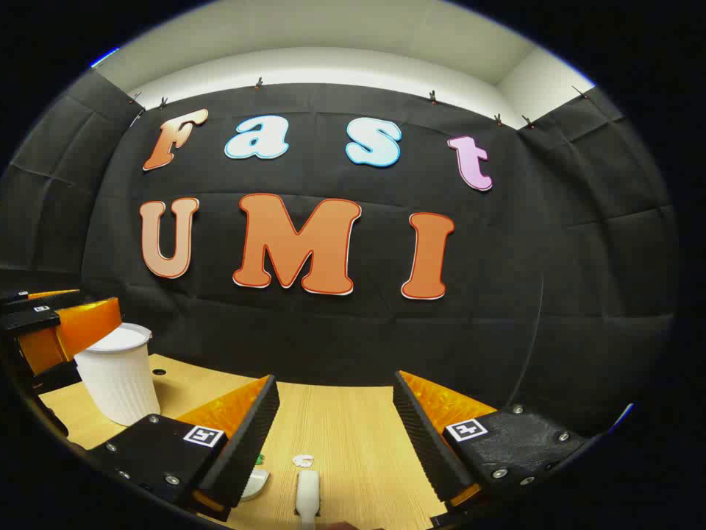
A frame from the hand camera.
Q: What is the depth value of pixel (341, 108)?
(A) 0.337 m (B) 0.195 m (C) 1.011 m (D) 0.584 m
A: (D)
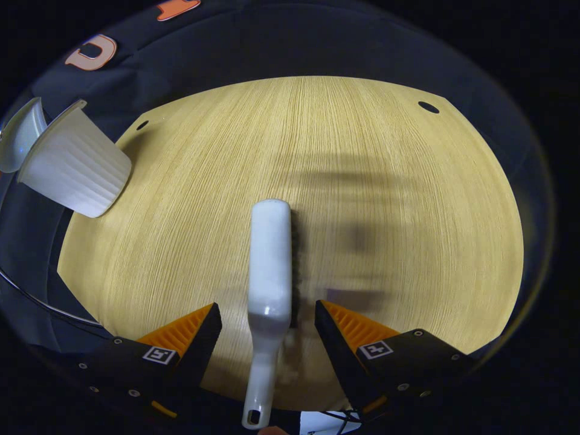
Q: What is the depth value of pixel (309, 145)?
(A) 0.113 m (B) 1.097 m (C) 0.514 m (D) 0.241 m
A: (D)
